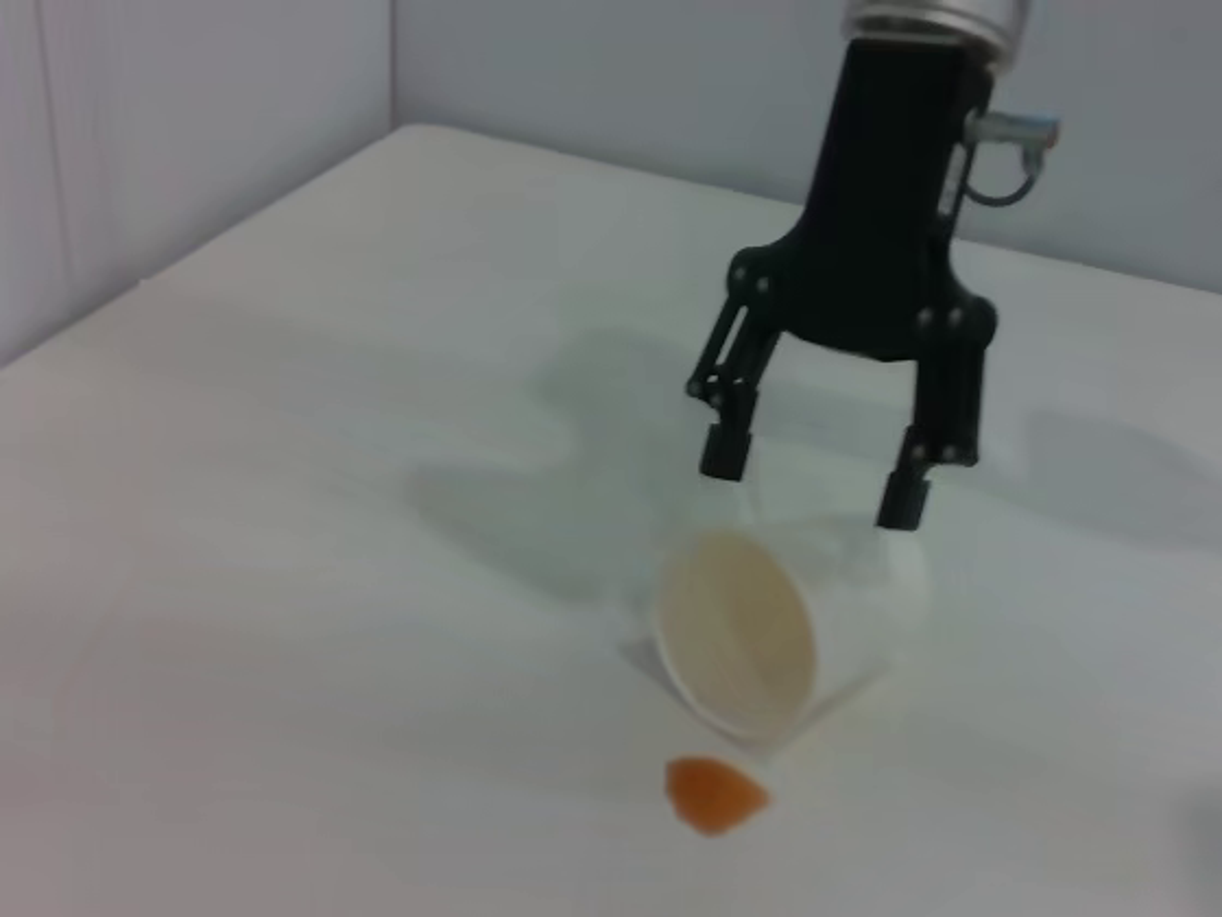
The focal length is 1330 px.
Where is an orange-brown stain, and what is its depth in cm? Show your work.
Pixel: (714, 793)
Opposite edges: (666, 765), (748, 820)
Size in pixels = √((748 - 666)² + (820 - 765)²) = 99 px
Real size ≈ 3.2 cm
Depth = focal length × real size / size in pixels = 1330 × 3.2 / 99 = 43.0 cm
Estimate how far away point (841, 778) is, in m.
0.437
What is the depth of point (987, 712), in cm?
47.8
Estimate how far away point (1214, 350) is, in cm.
81.2
